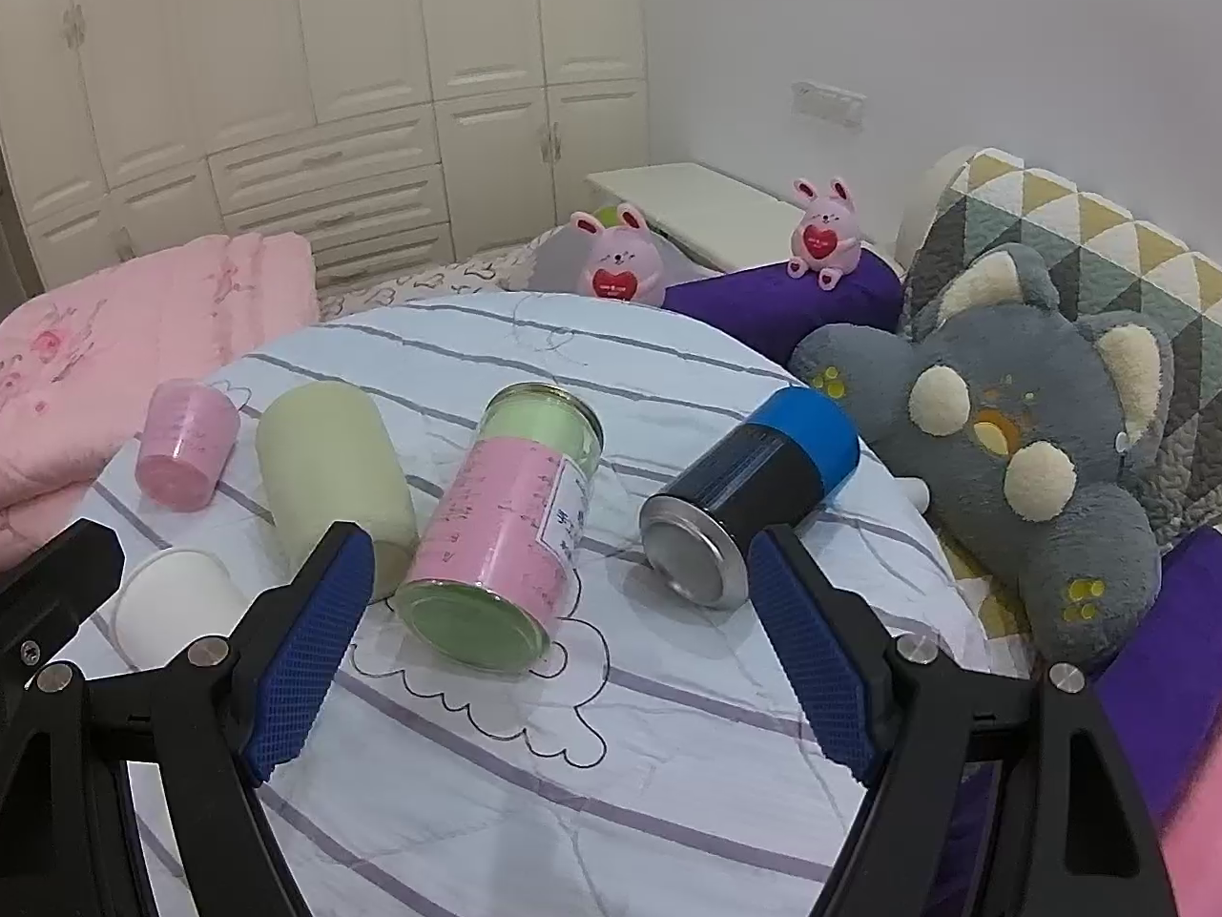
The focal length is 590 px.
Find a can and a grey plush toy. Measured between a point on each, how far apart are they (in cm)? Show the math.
Can: pixel (486, 581), depth ≈ 20.7 cm
Grey plush toy: pixel (1026, 417), depth ≈ 53.2 cm
Gap across the image ≈ 58.3 cm
Depth gap = 53.2 − 20.7 = 32.5 cm
Distance = √(gap across the image² + depth gap²) = √(58.3² + 32.5²) = 66.7 cm
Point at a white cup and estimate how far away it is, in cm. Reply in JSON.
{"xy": [178, 598], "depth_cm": 20.1}
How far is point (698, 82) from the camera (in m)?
1.681
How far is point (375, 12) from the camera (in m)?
1.563
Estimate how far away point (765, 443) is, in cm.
25.9
